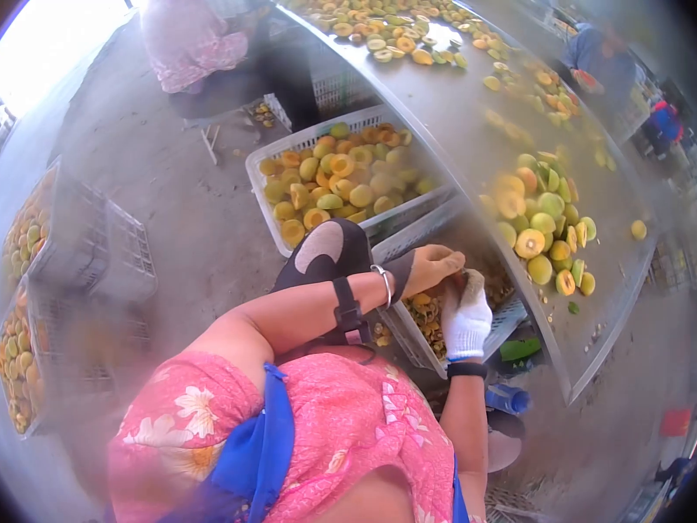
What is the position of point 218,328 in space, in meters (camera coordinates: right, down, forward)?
(-0.159, 0.082, 0.291)

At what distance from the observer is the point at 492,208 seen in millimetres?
456

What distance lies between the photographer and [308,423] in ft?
0.624

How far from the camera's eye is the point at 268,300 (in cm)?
33.7

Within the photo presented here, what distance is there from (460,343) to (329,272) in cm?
24.2

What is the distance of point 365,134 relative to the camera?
754mm

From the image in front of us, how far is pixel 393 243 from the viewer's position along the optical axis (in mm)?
629

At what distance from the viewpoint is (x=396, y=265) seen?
1.251ft

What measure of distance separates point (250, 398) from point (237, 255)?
77.5cm

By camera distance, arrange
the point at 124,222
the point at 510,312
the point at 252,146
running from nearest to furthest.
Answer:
1. the point at 510,312
2. the point at 124,222
3. the point at 252,146

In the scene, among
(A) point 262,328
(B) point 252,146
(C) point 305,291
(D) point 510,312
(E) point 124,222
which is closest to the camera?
(A) point 262,328

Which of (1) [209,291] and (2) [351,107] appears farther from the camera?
(2) [351,107]

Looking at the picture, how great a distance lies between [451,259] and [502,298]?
0.542 meters

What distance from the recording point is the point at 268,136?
1.006m

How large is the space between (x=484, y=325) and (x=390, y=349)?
0.465 metres

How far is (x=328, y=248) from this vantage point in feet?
1.480

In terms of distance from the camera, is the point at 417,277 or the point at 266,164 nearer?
the point at 417,277

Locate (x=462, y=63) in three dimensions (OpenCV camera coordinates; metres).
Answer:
(0.386, -0.658, 0.644)

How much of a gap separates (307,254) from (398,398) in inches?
10.94

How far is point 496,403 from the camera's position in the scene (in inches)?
25.83

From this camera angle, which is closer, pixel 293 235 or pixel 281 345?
pixel 281 345

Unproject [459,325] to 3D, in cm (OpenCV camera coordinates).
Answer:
(17.1, 9.8, 37.7)

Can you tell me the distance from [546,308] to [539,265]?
96 mm
